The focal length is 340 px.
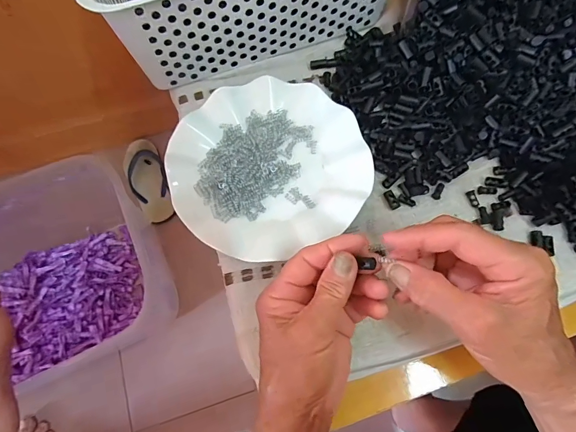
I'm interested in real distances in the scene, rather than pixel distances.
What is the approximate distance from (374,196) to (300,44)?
0.19 metres

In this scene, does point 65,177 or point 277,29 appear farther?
point 65,177

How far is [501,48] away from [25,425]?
0.98m

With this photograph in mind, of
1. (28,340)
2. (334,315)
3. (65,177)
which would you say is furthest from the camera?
(65,177)

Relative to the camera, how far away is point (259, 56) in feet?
1.20

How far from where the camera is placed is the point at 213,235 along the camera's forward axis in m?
0.30

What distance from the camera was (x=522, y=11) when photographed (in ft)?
1.05

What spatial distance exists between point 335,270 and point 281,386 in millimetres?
82

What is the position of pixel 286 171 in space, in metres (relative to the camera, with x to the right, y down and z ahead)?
(-0.001, -0.044, 0.330)

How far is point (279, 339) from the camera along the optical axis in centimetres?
22.5

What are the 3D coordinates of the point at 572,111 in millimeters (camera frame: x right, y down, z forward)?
(258, -95, 307)

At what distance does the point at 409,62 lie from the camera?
1.089 ft

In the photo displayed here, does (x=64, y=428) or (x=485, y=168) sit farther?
(x=64, y=428)

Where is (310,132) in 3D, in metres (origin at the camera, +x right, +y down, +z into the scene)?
(0.023, -0.085, 0.342)

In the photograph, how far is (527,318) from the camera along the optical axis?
0.19m

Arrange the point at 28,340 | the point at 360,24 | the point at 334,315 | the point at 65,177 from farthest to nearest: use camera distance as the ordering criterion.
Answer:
the point at 65,177 → the point at 28,340 → the point at 360,24 → the point at 334,315

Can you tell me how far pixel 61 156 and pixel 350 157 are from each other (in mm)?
790

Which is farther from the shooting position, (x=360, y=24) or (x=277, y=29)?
(x=360, y=24)

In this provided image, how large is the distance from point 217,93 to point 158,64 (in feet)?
0.20

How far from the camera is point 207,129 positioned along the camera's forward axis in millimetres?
337

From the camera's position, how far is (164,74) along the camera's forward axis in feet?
1.12

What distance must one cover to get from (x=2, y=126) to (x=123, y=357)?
1.837 feet

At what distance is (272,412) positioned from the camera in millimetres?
213
